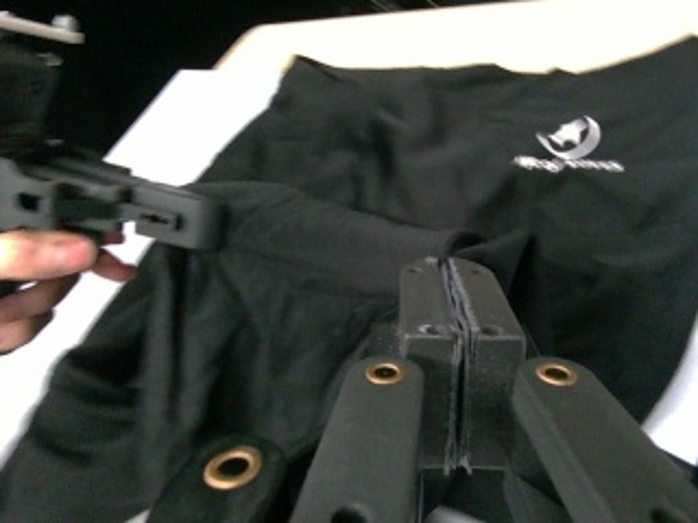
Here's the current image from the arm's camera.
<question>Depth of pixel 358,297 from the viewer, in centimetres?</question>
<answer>21.5</answer>
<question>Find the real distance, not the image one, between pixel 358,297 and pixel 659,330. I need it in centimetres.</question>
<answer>11.9</answer>
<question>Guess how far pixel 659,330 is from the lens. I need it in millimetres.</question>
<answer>145</answer>
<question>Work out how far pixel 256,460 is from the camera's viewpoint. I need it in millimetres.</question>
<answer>55</answer>
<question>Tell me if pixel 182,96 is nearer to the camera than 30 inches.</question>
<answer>Yep.</answer>
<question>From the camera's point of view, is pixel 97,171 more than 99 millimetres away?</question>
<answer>Yep.</answer>
